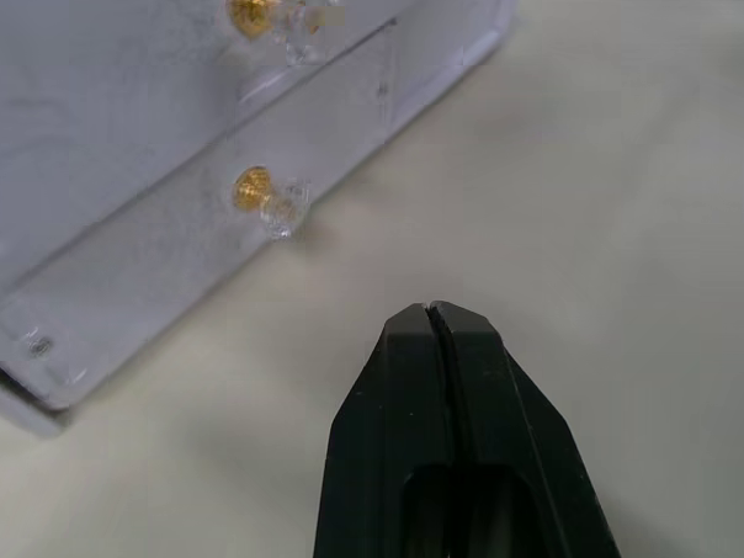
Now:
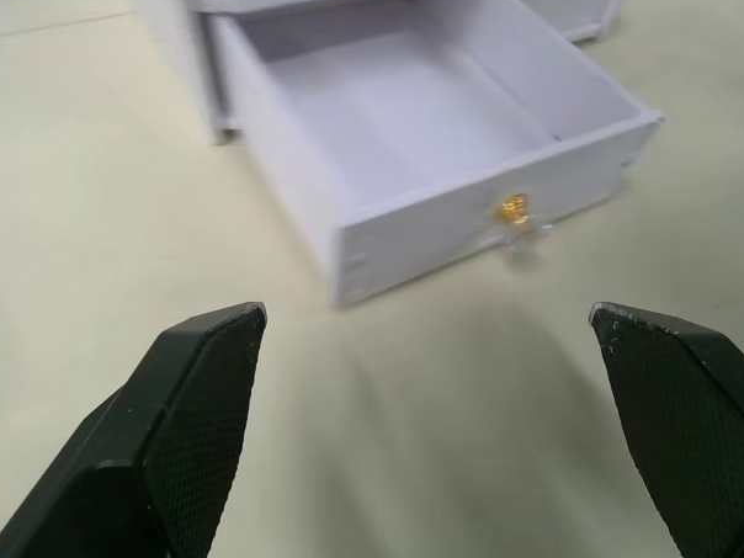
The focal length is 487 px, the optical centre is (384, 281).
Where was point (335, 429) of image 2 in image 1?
out of view
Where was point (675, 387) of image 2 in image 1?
on the gripper
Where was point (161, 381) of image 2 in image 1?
on the gripper
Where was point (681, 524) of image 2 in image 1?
on the gripper
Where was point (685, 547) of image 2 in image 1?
on the gripper
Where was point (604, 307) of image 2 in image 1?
on the gripper
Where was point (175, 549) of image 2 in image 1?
on the gripper
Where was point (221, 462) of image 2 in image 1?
on the gripper
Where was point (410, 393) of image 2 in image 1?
out of view
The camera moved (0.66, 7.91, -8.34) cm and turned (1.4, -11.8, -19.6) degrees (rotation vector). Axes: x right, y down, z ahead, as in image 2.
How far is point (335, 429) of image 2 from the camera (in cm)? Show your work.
Same point in image 1: out of view, so can't triangulate
Depth by eye ~ 15.9 cm
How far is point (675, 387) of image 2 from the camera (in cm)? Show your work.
Same point in image 1: it moves with the camera, so can't triangulate
Depth by eye ~ 7.3 cm
